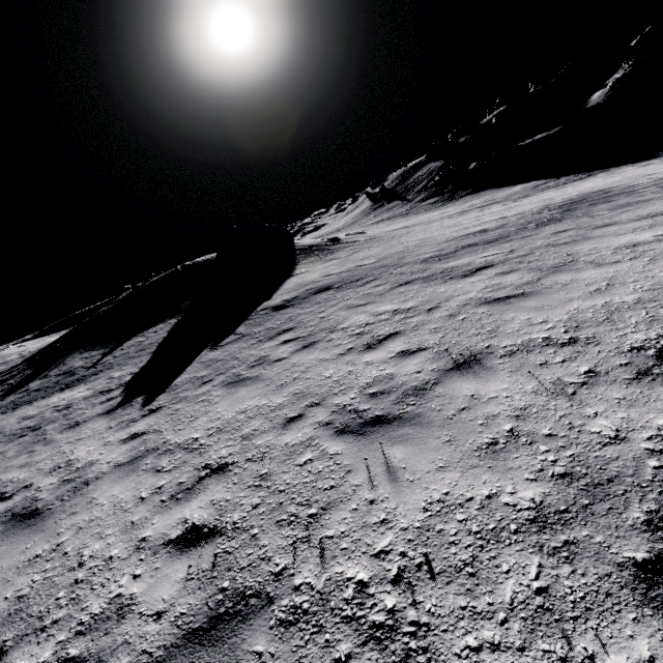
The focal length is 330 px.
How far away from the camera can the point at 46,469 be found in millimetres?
6801

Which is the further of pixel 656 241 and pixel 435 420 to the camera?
pixel 656 241

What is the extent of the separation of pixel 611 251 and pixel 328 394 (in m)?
6.98

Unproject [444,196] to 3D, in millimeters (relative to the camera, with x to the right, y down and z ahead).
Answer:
(16896, -20136, 49375)

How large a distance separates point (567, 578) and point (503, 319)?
434cm

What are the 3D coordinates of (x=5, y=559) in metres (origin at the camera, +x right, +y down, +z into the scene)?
(-4.42, 3.10, 4.50)

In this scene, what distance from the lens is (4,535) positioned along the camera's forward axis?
5059 mm

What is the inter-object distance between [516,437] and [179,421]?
6054 mm

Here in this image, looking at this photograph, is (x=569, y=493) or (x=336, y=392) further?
(x=336, y=392)

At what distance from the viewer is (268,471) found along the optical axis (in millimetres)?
4246

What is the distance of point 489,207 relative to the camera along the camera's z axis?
2709 cm

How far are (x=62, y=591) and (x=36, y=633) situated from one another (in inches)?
16.1

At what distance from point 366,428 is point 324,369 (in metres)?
2.32

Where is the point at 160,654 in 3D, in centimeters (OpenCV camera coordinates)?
(-136, 256, 263)

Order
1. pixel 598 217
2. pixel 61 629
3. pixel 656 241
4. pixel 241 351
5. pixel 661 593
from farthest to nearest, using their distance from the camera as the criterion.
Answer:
1. pixel 598 217
2. pixel 241 351
3. pixel 656 241
4. pixel 61 629
5. pixel 661 593

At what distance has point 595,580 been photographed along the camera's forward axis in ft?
6.89

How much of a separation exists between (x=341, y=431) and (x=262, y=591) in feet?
6.62

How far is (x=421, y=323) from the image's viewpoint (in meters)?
6.93

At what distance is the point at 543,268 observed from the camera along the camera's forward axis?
761 cm

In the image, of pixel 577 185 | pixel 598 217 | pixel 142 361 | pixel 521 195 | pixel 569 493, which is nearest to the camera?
pixel 569 493

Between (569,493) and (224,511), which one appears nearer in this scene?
(569,493)

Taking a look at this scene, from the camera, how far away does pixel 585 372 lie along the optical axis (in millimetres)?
3877

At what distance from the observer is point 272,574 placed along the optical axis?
2.92 metres
